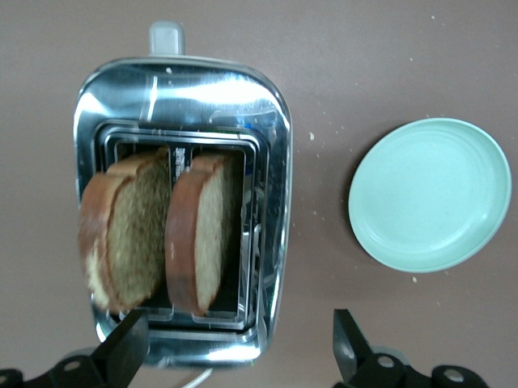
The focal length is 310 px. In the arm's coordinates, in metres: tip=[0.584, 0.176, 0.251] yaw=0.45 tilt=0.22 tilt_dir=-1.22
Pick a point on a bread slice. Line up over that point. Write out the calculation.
Bread slice: at (125, 202)
Going straight down, the gripper lands at: (249, 251)
Error right in the picture ≈ -0.075 m
Error up in the picture ≈ 0.049 m
Picture right, in the arm's axes = (cos(yaw), sin(yaw)) = (cos(0.45), sin(0.45)) = (0.900, 0.435)
Picture up, in the arm's axes = (-sin(yaw), cos(yaw)) = (-0.435, 0.900)
Move = error right · picture right + error up · picture up = -0.075 · (0.900, 0.435) + 0.049 · (-0.435, 0.900) = (-0.089, 0.011) m
New position = tip + move = (0.584, 0.176) + (-0.089, 0.011) = (0.495, 0.187) m
Distance to move = √((-0.089)² + 0.011²) = 0.090 m
Already lined up (within 0.02 m)? 0.090 ≥ 0.02, so no
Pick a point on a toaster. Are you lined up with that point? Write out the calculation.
Toaster: at (176, 101)
Going straight down, the gripper lands at: (249, 251)
Error right in the picture ≈ -0.043 m
Error up in the picture ≈ 0.109 m
Picture right, in the arm's axes = (cos(yaw), sin(yaw)) = (cos(0.45), sin(0.45)) = (0.900, 0.435)
Picture up, in the arm's axes = (-sin(yaw), cos(yaw)) = (-0.435, 0.900)
Move = error right · picture right + error up · picture up = -0.043 · (0.900, 0.435) + 0.109 · (-0.435, 0.900) = (-0.086, 0.079) m
New position = tip + move = (0.584, 0.176) + (-0.086, 0.079) = (0.498, 0.255) m
Distance to move = √((-0.086)² + 0.079²) = 0.117 m
Lined up (within 0.02 m)? 0.117 ≥ 0.02, so no
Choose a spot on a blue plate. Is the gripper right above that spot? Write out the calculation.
Blue plate: at (430, 193)
Going straight down, the gripper lands at: (249, 251)
Error right in the picture ≈ 0.223 m
Error up in the picture ≈ -0.012 m, after correcting for the viewing angle (in raw pixels, the point is above the landing spot)
Picture right, in the arm's axes = (cos(yaw), sin(yaw)) = (cos(0.45), sin(0.45)) = (0.900, 0.435)
Picture up, in the arm's axes = (-sin(yaw), cos(yaw)) = (-0.435, 0.900)
Move = error right · picture right + error up · picture up = 0.223 · (0.900, 0.435) + (-0.012) · (-0.435, 0.900) = (0.206, 0.086) m
New position = tip + move = (0.584, 0.176) + (0.206, 0.086) = (0.790, 0.262) m
Distance to move = √(0.206² + 0.086²) = 0.223 m
Lined up (within 0.02 m)? 0.223 ≥ 0.02, so no
